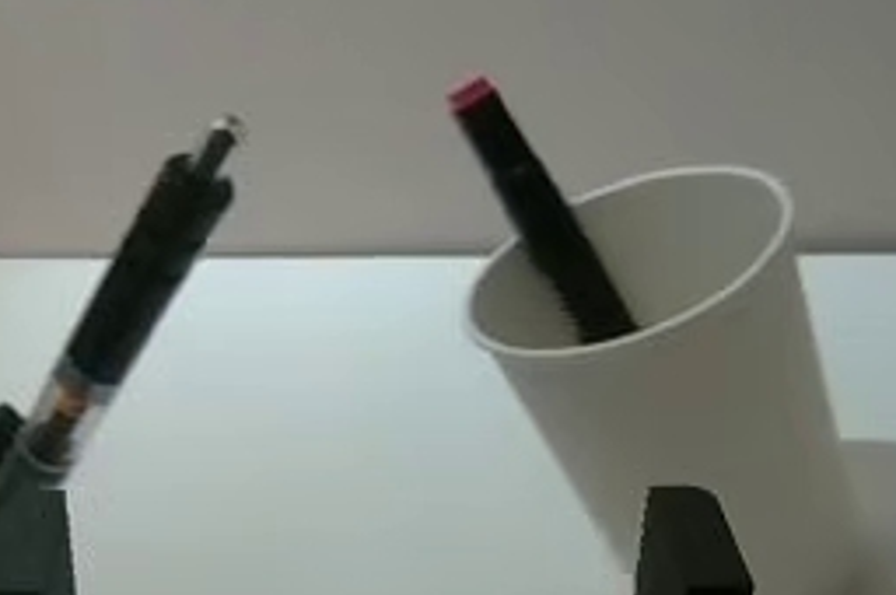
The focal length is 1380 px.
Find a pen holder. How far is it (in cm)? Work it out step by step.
Location: (708, 397)
Edges: (543, 437), (821, 380)
Size in pixels = sqrt((821 - 543)**2 + (437 - 380)**2) = 284 px
True size ~ 7.0 cm
Distance from the camera = focal length * true size / size in pixels = 1380 * 7.0 / 284 = 34.0 cm
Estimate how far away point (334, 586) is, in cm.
48.5
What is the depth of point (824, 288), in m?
0.51
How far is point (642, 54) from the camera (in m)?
0.54
